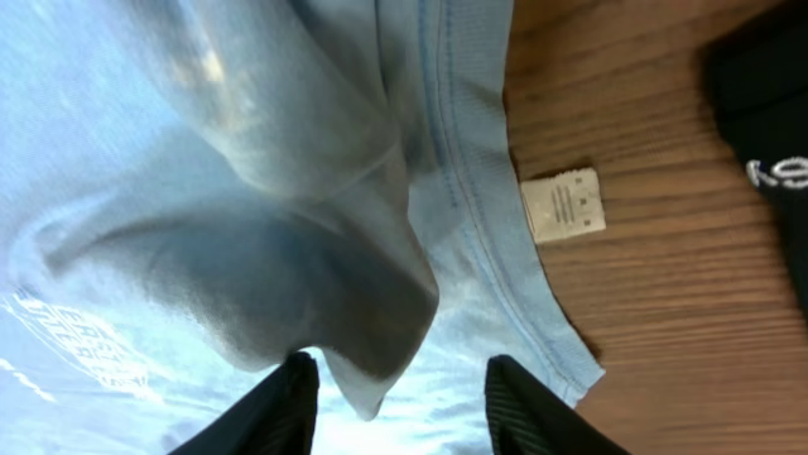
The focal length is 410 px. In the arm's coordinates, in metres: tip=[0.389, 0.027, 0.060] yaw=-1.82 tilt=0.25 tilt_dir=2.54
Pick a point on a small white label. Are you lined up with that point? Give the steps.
Small white label: pixel (559, 197)
Going straight down, the gripper lands at: (411, 264)
Offset right in the picture ≈ 0.047 m
Offset up in the picture ≈ 0.009 m
Picture right, in the arm's axes = (cos(yaw), sin(yaw)) = (cos(-1.82), sin(-1.82)) = (-0.247, -0.969)
Picture up, in the arm's axes = (-sin(yaw), cos(yaw)) = (0.969, -0.247)
Move = offset right * picture right + offset up * picture up = 0.047 * (-0.247, -0.969) + 0.009 * (0.969, -0.247) = (-0.003, -0.048) m
Goal = tip + move = (0.389, 0.027) + (-0.003, -0.048) = (0.386, -0.021) m
Length of the move = sqrt((-0.003)^2 + (-0.048)^2) = 0.048 m
Lined up (within 0.02 m)? 0.048 >= 0.02, so no
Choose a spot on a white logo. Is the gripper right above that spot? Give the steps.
White logo: pixel (787, 176)
Going straight down, the gripper lands at: (411, 264)
Offset right in the picture ≈ 0.095 m
Offset up in the picture ≈ 0.032 m
Picture right, in the arm's axes = (cos(yaw), sin(yaw)) = (cos(-1.82), sin(-1.82)) = (-0.247, -0.969)
Picture up, in the arm's axes = (-sin(yaw), cos(yaw)) = (0.969, -0.247)
Move = offset right * picture right + offset up * picture up = 0.095 * (-0.247, -0.969) + 0.032 * (0.969, -0.247) = (0.008, -0.100) m
Goal = tip + move = (0.389, 0.027) + (0.008, -0.100) = (0.397, -0.073) m
Length of the move = sqrt(0.008^2 + (-0.100)^2) = 0.100 m
Lined up (within 0.02 m)? 0.100 >= 0.02, so no
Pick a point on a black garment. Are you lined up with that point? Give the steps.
Black garment: pixel (755, 70)
Going straight down, the gripper lands at: (411, 264)
Offset right in the picture ≈ 0.080 m
Offset up in the picture ≈ 0.056 m
Picture right, in the arm's axes = (cos(yaw), sin(yaw)) = (cos(-1.82), sin(-1.82)) = (-0.247, -0.969)
Picture up, in the arm's axes = (-sin(yaw), cos(yaw)) = (0.969, -0.247)
Move = offset right * picture right + offset up * picture up = 0.080 * (-0.247, -0.969) + 0.056 * (0.969, -0.247) = (0.035, -0.091) m
Goal = tip + move = (0.389, 0.027) + (0.035, -0.091) = (0.424, -0.064) m
Length of the move = sqrt(0.035^2 + (-0.091)^2) = 0.097 m
Lined up (within 0.02 m)? 0.097 >= 0.02, so no
